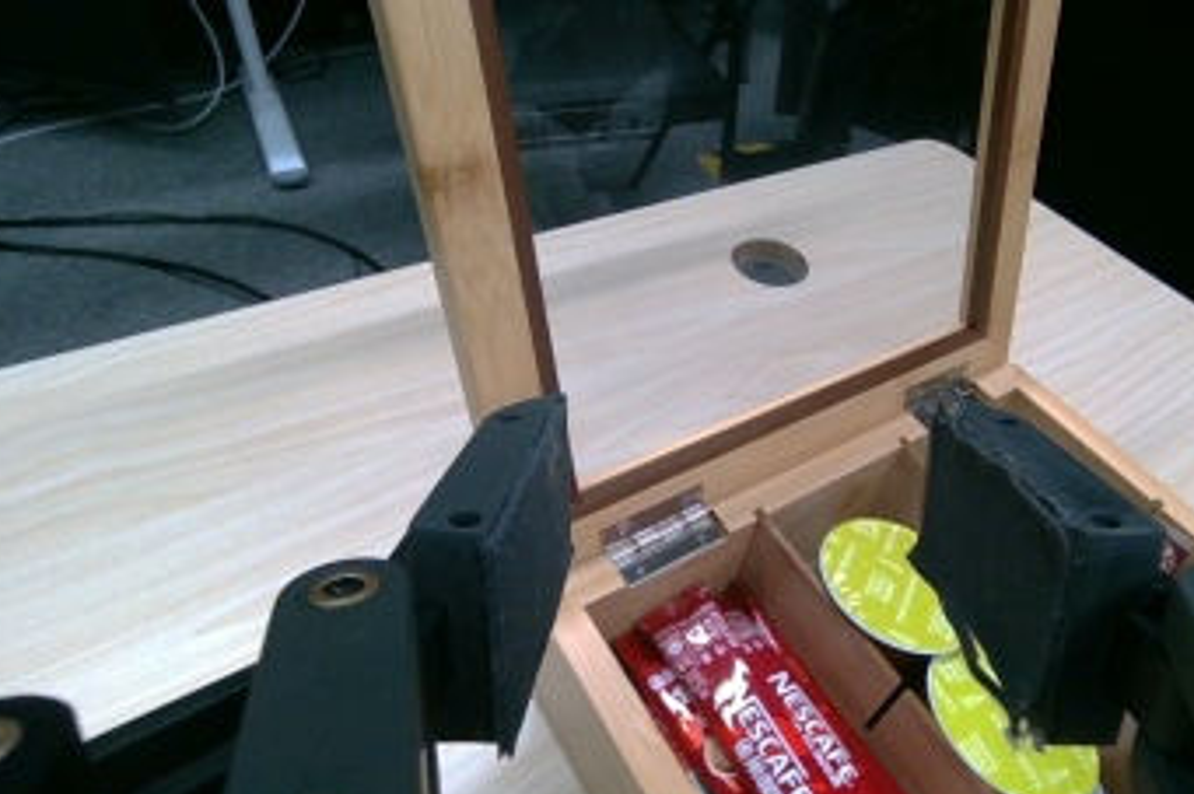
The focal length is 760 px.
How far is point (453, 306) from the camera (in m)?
0.18
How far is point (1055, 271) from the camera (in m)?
0.52
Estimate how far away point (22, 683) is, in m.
0.26
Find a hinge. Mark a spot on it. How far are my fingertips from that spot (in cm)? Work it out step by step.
Where the fingertips would meet: pixel (750, 470), depth: about 11.4 cm
Hinge: pixel (667, 533), depth: about 24.4 cm
Forward = object depth - fingertip depth = 24.4 - 11.4 = 13.0 cm
Right of the fingertips: about -1.6 cm
Down from the fingertips: about 2.9 cm
Distance = sqrt(forward^2 + right^2 + down^2) = sqrt(13.0^2 + (-1.6)^2 + 2.9^2) = 13.4 cm
